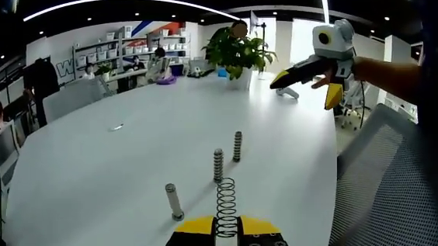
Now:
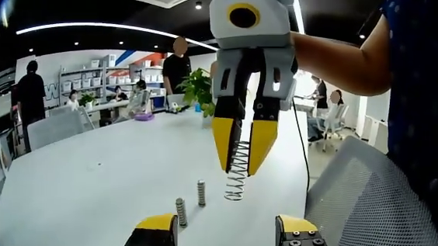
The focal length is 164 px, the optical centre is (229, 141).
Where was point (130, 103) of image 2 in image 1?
[149, 71]
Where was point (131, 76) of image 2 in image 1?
[149, 45]
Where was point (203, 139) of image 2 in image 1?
[231, 100]
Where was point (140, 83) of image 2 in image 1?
[159, 51]
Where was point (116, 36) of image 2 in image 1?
[132, 7]
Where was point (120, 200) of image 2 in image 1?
[147, 158]
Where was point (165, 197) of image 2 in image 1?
[196, 155]
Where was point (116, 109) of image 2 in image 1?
[134, 78]
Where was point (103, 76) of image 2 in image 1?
[119, 47]
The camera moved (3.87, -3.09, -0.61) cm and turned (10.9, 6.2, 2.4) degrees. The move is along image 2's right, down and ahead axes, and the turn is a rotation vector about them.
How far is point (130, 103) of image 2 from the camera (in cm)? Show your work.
Match in image 1: (149, 71)
Lens distortion: too large to triangulate
Depth by eye: about 254.4 cm
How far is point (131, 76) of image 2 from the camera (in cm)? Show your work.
Match in image 1: (149, 45)
Lens distortion: too large to triangulate
Depth by eye: about 378.3 cm
